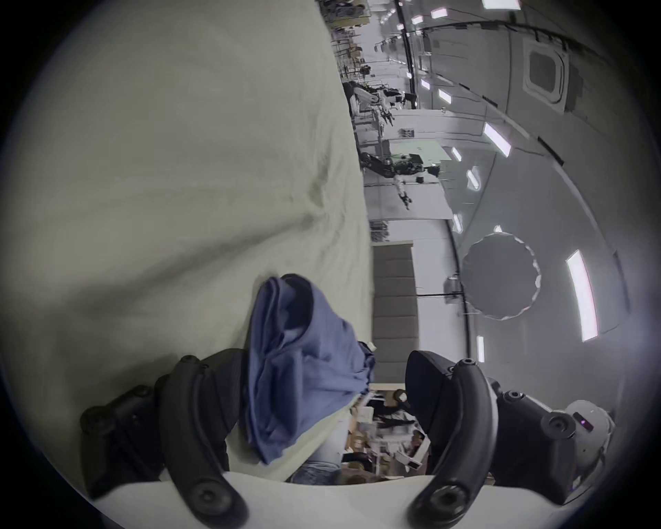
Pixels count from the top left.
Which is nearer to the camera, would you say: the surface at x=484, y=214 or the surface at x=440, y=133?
That's the surface at x=440, y=133.
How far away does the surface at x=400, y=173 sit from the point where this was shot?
About 2.54 meters from the camera.
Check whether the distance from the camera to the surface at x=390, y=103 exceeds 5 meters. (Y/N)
N.
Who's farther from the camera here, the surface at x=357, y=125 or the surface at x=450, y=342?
It would be the surface at x=450, y=342.
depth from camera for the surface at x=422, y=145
Around 3.60 meters.
